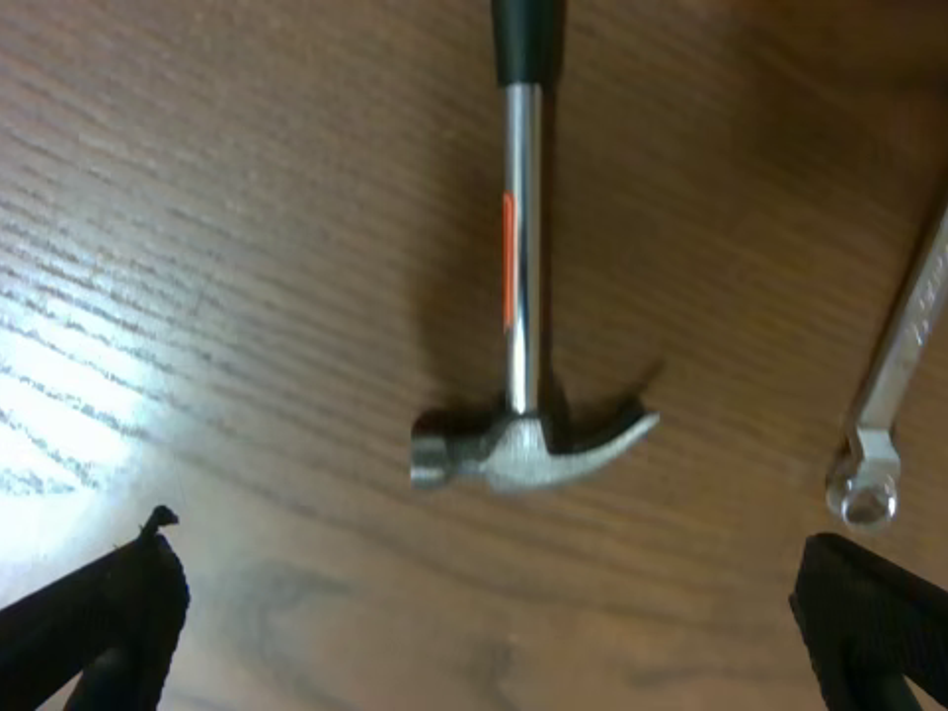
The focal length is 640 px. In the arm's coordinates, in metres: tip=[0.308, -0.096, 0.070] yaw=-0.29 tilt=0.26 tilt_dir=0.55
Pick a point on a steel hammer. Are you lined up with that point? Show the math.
Steel hammer: pixel (522, 451)
Spot straight below the gripper: (431, 409)
Error right in the picture ≈ 0.022 m
Error up in the picture ≈ -0.008 m
Picture right, in the arm's axes = (cos(yaw), sin(yaw)) = (cos(-0.29), sin(-0.29)) = (0.958, -0.286)
Picture up, in the arm's axes = (-sin(yaw), cos(yaw)) = (0.286, 0.958)
Move = error right × picture right + error up × picture up = 0.022 × (0.958, -0.286) + (-0.008) × (0.286, 0.958) = (0.019, -0.014) m
Goal = tip + move = (0.308, -0.096) + (0.019, -0.014) = (0.327, -0.110) m
Length of the move = √(0.019² + (-0.014)²) = 0.024 m
Lined up (within 0.02 m)? 0.024 ≥ 0.02, so no
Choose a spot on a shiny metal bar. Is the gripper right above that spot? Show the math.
Shiny metal bar: pixel (522, 196)
Spot straight below the gripper: (431, 409)
Error right in the picture ≈ 0.022 m
Error up in the picture ≈ 0.057 m
Picture right, in the arm's axes = (cos(yaw), sin(yaw)) = (cos(-0.29), sin(-0.29)) = (0.958, -0.286)
Picture up, in the arm's axes = (-sin(yaw), cos(yaw)) = (0.286, 0.958)
Move = error right × picture right + error up × picture up = 0.022 × (0.958, -0.286) + 0.057 × (0.286, 0.958) = (0.037, 0.048) m
Goal = tip + move = (0.308, -0.096) + (0.037, 0.048) = (0.345, -0.048) m
Length of the move = √(0.037² + 0.048²) = 0.061 m
Lined up (within 0.02 m)? 0.061 ≥ 0.02, so no
